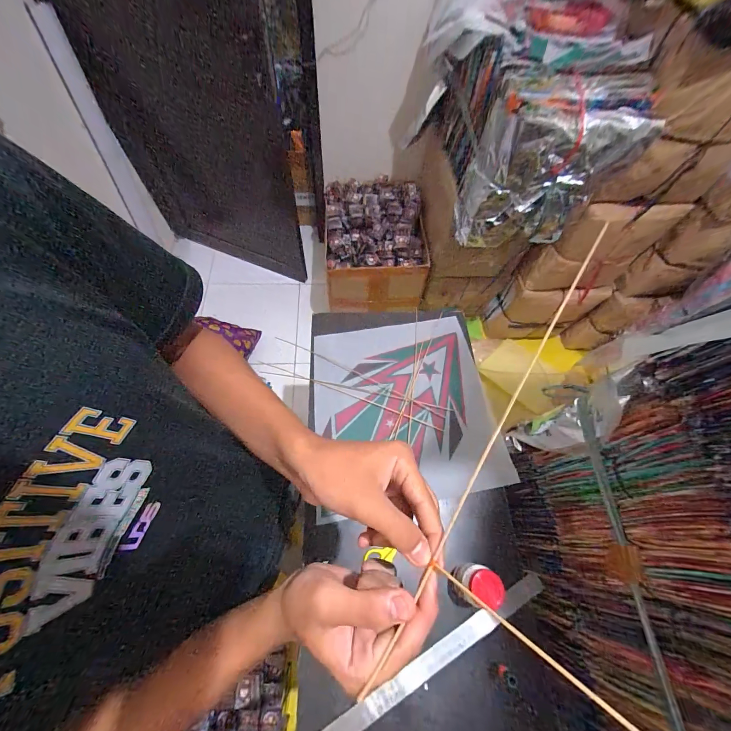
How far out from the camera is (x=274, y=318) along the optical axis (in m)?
1.805

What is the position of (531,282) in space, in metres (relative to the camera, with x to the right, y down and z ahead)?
(0.695, -0.350, 1.318)

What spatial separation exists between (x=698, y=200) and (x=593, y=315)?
0.546 metres

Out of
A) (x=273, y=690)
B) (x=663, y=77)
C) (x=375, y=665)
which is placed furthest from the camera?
(x=273, y=690)

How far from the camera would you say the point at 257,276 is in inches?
70.00

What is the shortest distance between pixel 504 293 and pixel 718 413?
47.12 inches

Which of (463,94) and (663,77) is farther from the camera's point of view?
(463,94)

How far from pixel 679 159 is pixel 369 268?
38.25 inches

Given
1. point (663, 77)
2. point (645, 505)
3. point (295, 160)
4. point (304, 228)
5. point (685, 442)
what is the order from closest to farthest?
point (685, 442)
point (645, 505)
point (663, 77)
point (295, 160)
point (304, 228)

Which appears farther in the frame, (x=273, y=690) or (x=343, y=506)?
(x=273, y=690)

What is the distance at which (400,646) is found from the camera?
0.211 meters

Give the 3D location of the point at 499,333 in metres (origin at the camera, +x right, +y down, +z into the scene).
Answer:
(0.718, -0.171, 1.677)

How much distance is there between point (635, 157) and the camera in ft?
2.613

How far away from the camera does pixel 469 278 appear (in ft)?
4.597

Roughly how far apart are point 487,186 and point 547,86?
0.760 feet

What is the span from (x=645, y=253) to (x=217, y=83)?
5.589 feet

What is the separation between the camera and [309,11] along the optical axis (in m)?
0.961

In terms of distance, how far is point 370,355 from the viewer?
75.9 centimetres

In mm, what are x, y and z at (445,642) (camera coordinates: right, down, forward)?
(132, 458, 518)

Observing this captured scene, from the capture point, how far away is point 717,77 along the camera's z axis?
28.72 inches

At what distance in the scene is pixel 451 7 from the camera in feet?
3.049

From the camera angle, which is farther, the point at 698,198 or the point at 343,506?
the point at 698,198

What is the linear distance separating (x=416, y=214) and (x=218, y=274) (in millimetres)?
1119
